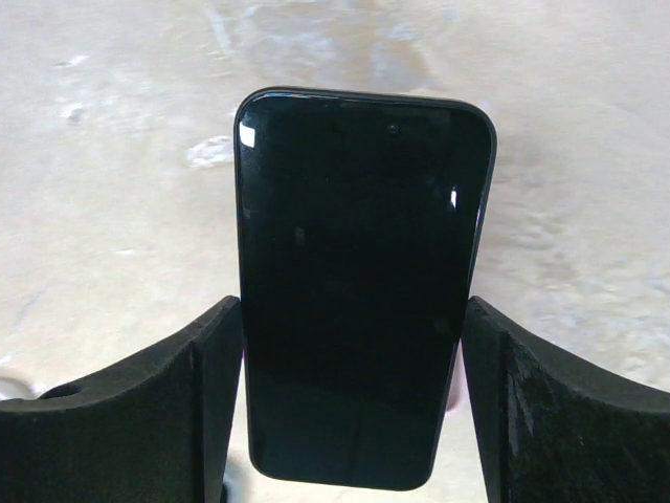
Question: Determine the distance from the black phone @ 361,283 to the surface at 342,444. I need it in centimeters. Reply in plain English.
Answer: Somewhere around 6.7 centimetres.

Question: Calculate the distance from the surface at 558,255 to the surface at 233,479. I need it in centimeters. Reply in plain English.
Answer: Around 21.3 centimetres.

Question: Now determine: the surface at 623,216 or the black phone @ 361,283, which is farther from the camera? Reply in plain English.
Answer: I'd go with the surface at 623,216.

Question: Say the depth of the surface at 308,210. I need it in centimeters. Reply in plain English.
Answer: It's roughly 13.1 centimetres from the lens.

